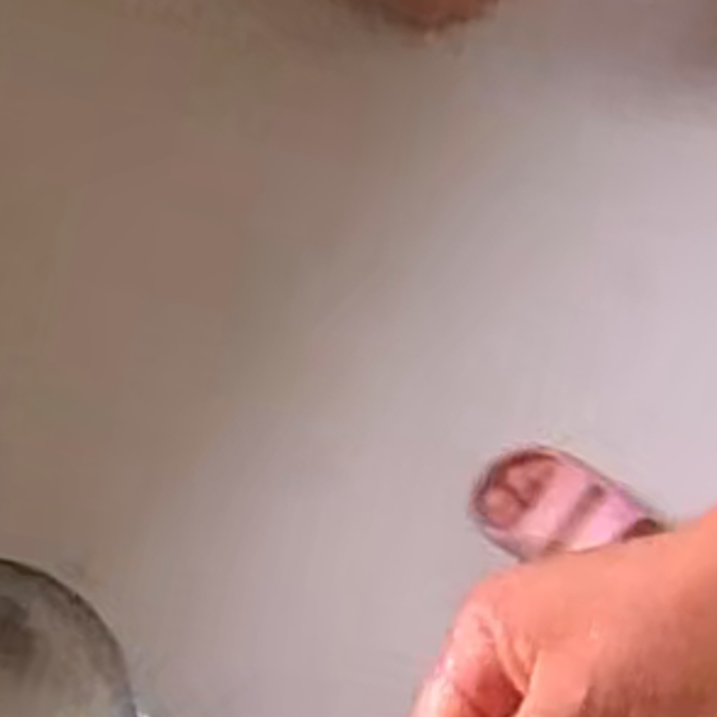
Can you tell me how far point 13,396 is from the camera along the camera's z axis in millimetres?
1831

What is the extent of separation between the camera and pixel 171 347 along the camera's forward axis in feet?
6.098

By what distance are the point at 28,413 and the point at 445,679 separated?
146.3 centimetres

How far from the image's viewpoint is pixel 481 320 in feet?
5.929

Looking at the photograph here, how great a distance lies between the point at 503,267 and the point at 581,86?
0.727 feet

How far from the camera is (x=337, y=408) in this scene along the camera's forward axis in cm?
184.8

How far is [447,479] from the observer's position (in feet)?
5.956

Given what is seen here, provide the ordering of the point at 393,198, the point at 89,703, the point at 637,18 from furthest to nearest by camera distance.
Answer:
the point at 393,198 → the point at 637,18 → the point at 89,703

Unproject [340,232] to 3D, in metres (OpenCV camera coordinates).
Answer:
(-0.019, -0.142, 1.833)

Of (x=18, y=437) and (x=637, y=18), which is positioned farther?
(x=18, y=437)

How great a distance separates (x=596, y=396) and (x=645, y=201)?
0.225 meters

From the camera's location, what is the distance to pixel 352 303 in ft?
6.041

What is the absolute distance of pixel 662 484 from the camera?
69.36 inches

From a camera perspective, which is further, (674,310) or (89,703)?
(674,310)

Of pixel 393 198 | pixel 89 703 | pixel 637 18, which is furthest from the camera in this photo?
pixel 393 198

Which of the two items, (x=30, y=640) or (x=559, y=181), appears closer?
(x=30, y=640)

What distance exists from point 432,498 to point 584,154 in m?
0.424

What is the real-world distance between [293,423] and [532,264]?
33.2 cm

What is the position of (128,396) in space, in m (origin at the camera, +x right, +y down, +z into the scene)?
(-0.259, 0.044, 1.854)

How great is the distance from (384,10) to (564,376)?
445 millimetres

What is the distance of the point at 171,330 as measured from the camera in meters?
1.857

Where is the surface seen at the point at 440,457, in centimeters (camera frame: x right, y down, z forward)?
(9.3, 11.3, 181.8)

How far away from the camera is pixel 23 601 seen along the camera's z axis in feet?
1.577
